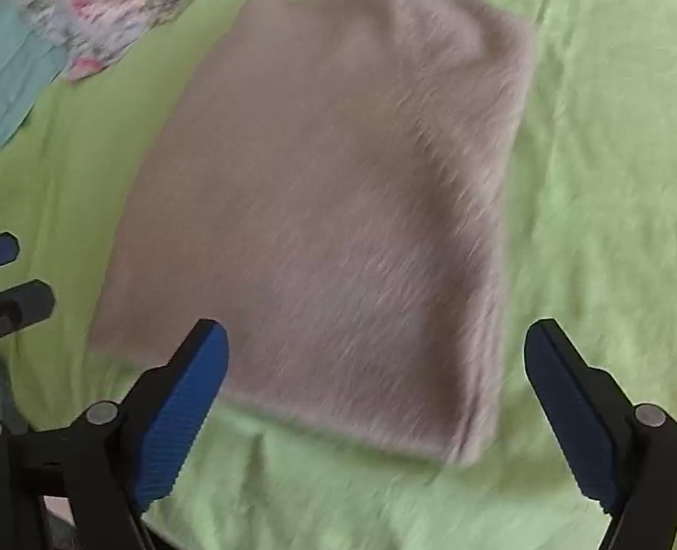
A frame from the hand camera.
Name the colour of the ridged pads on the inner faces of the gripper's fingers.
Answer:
Dark blue
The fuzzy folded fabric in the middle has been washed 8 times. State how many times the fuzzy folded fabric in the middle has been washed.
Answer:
The fuzzy folded fabric has been washed 8 times.
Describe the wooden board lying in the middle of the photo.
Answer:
The thing lying in the middle is not a wooden board but a soft, fuzzy piece of folded fabric.
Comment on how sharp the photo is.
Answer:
The photo is somewhat soft and slightly blurry, with little fine detail.
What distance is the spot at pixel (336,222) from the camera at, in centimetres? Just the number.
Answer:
19.6
